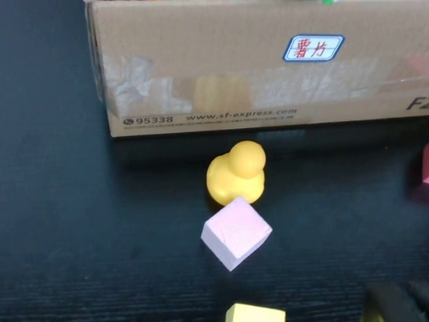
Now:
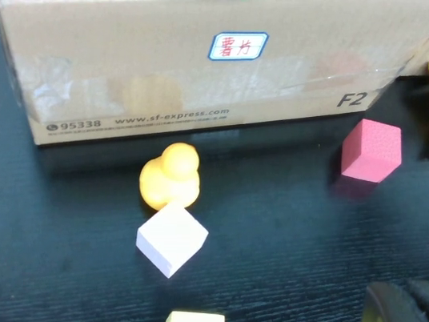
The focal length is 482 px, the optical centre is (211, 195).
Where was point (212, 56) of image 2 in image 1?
[287, 57]
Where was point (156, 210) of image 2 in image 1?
[222, 205]
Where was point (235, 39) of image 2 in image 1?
[311, 41]
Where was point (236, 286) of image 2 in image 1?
[296, 284]
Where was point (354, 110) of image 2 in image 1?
[423, 114]
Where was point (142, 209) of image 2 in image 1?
[208, 203]
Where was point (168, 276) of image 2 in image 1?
[230, 269]
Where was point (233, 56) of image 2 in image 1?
[307, 57]
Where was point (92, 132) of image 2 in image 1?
[164, 127]
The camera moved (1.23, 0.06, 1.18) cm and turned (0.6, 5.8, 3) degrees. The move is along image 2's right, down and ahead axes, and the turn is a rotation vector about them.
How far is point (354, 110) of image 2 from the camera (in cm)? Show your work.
Same point in image 1: (423, 114)
Lens distortion: small
With the camera's turn undone = (423, 114) rotated by (-0.6, -5.8, -3) degrees = (363, 113)
Parallax in x = 363 - 354 = 9 px, too small to triangulate
Depth ≈ 46.9 cm
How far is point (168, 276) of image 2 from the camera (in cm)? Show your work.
Same point in image 1: (230, 269)
Lens distortion: small
With the camera's turn undone = (230, 269) rotated by (-0.6, -5.8, -3) degrees = (185, 274)
Parallax in x = 185 - 168 = 17 px
Pixels from centre = 185 - 211 = -26 px
Depth = (focal length * move right - pixels from centre * move ahead) / parallax = (482 * 1.23 - (-26) * 1.18) / 17 = (592.86 - (-30.68)) / 17 = 623.54 / 17 = 36.7 cm
